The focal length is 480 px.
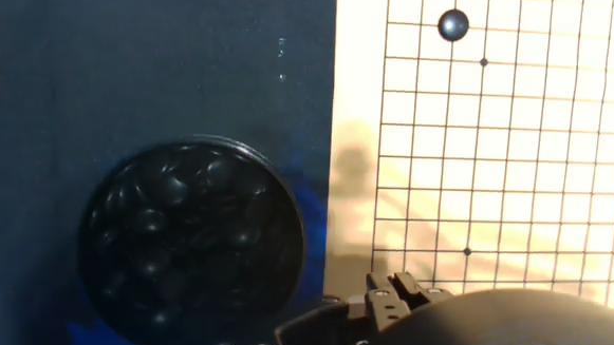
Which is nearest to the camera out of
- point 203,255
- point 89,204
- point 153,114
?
point 89,204

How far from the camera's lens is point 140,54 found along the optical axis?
0.308 m

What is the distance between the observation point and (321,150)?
1.084ft

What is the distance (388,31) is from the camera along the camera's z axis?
12.80 inches

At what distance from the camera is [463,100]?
33.8 cm

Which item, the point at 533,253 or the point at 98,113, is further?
the point at 533,253

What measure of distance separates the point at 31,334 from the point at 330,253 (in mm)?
207

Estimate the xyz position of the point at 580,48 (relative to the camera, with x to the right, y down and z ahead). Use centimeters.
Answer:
(19.6, -8.9, 34.3)

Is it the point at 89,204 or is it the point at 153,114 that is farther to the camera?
the point at 153,114

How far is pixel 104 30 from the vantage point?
30.4 cm

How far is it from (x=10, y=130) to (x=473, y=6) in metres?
0.316

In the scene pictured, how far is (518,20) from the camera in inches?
13.18

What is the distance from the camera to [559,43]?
341 mm

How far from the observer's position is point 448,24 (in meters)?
0.328

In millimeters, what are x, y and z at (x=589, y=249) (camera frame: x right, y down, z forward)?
(215, 59, 365)

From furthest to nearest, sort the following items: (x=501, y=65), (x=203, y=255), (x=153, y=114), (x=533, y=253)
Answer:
(x=533, y=253) > (x=501, y=65) > (x=153, y=114) > (x=203, y=255)

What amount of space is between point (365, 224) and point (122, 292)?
164 mm

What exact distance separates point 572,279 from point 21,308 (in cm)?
39.4

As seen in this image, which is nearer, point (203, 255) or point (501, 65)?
point (203, 255)

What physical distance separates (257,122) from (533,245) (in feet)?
0.735

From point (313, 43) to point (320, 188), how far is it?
0.323 ft

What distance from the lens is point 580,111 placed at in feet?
1.146

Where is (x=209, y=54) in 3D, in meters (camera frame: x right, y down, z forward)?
(-0.064, -0.077, 0.314)
